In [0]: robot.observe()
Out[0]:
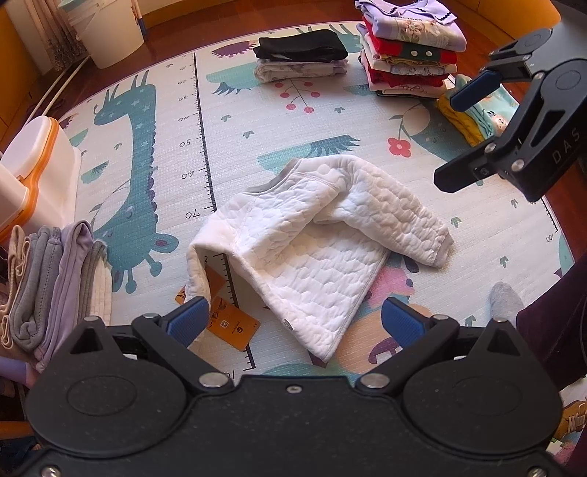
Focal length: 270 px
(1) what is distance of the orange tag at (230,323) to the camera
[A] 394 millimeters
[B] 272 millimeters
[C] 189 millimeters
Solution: [A] 394 millimeters
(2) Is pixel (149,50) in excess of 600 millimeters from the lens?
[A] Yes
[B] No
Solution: [A] Yes
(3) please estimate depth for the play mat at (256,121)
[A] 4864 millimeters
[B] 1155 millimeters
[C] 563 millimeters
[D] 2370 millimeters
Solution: [C] 563 millimeters
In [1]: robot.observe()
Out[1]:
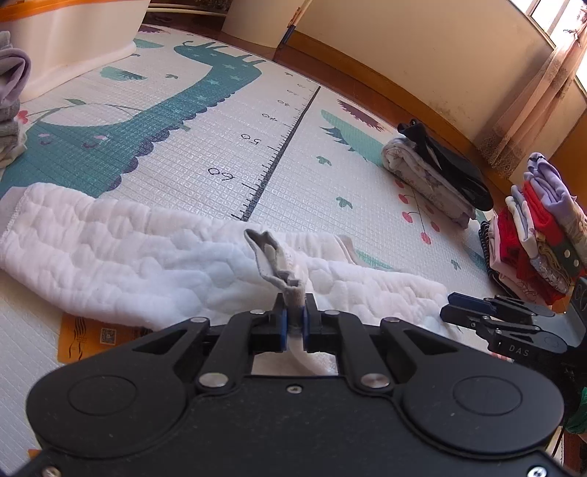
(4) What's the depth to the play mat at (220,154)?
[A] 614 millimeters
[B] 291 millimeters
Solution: [B] 291 millimeters
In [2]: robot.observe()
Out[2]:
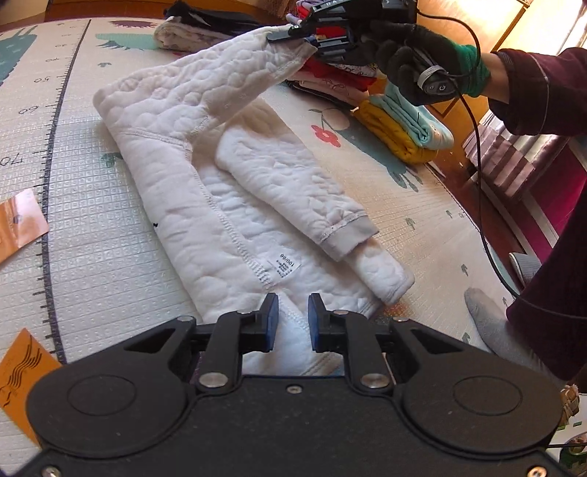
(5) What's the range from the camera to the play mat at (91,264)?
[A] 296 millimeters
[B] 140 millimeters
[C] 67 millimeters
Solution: [B] 140 millimeters
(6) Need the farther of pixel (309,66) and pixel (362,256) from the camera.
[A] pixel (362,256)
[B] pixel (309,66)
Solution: [B] pixel (309,66)
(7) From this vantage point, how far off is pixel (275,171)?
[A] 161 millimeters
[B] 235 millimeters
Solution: [B] 235 millimeters
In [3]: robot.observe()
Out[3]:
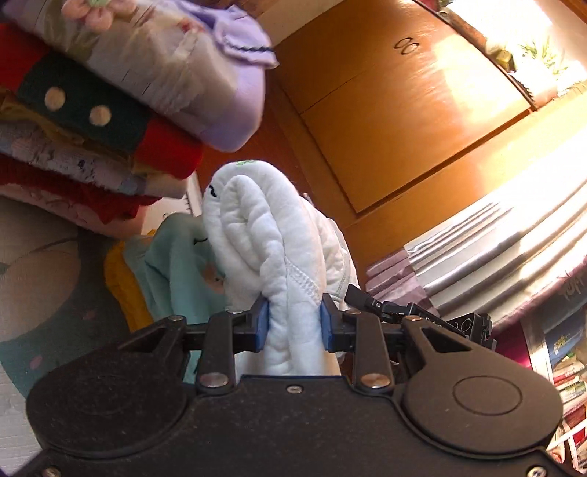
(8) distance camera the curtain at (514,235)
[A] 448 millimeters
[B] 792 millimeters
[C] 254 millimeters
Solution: [A] 448 millimeters
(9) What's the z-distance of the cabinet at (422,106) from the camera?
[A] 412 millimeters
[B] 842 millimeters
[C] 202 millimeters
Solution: [B] 842 millimeters
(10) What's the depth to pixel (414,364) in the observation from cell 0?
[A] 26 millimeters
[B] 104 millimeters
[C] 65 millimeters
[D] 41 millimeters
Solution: [C] 65 millimeters
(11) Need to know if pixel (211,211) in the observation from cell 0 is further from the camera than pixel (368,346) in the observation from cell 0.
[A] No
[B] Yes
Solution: [B] Yes
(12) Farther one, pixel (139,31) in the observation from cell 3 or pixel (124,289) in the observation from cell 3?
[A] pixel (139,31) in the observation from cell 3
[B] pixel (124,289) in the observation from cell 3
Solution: [B] pixel (124,289) in the observation from cell 3
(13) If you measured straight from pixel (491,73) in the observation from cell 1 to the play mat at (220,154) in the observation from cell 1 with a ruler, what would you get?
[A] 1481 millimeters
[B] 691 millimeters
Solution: [A] 1481 millimeters
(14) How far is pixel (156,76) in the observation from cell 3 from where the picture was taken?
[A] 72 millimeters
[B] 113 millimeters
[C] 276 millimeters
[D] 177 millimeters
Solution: [B] 113 millimeters
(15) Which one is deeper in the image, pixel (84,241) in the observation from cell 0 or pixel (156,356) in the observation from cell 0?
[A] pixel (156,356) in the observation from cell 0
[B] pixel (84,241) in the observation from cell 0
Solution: [B] pixel (84,241) in the observation from cell 0
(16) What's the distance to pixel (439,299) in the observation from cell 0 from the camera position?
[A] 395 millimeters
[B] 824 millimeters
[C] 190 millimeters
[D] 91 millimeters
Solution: [A] 395 millimeters
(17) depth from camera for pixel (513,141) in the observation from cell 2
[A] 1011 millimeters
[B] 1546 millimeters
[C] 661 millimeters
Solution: [C] 661 millimeters
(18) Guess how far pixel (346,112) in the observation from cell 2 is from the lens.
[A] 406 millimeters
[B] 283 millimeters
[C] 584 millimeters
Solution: [C] 584 millimeters
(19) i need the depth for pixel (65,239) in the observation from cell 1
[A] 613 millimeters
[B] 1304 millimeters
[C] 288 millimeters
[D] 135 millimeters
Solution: [D] 135 millimeters
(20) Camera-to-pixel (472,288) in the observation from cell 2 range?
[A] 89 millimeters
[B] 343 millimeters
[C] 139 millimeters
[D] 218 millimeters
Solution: [B] 343 millimeters
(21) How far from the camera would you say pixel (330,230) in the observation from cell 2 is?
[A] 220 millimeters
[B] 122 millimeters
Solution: [A] 220 millimeters
